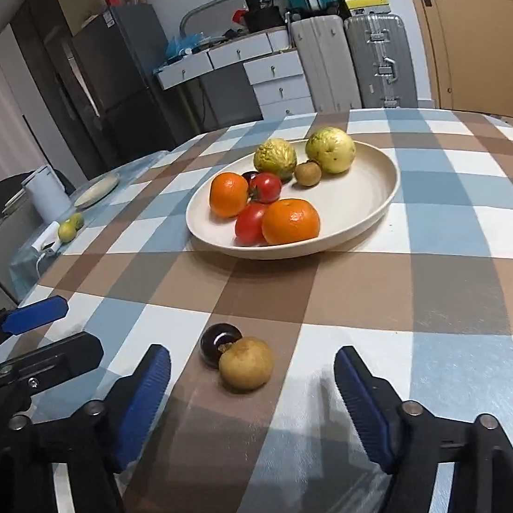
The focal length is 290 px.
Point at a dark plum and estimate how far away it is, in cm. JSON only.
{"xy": [218, 340], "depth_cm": 15.4}
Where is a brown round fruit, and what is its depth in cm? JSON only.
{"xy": [246, 364], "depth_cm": 13.4}
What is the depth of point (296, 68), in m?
1.327
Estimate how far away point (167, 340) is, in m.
0.193
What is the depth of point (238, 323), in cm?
18.4
